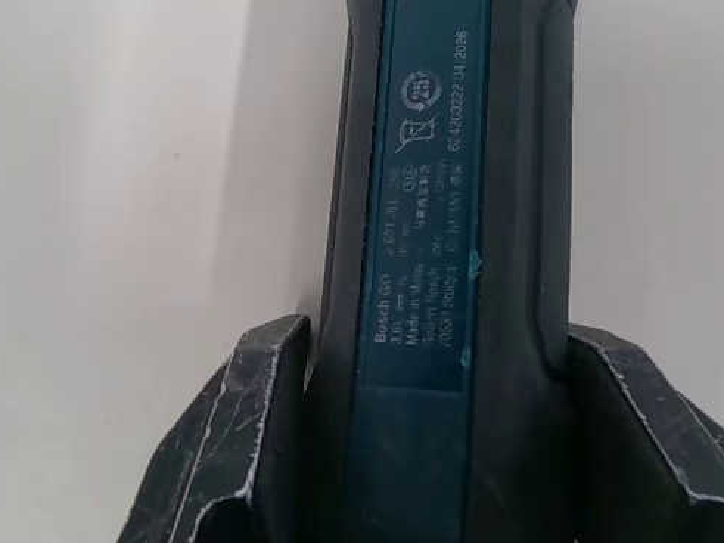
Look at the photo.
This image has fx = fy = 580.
1. Relative to the electric screwdriver near (451, 213), how far back does the point at (711, 65) sit?
~2.7 cm.
2. Relative to the point at (412, 539), how far back does the point at (714, 363) sit?
~2.2 cm.
3. So how far away from us is the point at (518, 300) in this picture?
~7.5 cm.
4. Not the pixel distance, the real one: how far is the point at (229, 18) from the electric screwdriver near (451, 213)?
~7.0 cm.
5. I want to know how far the point at (475, 154) is from the camera.
~7.6 cm.
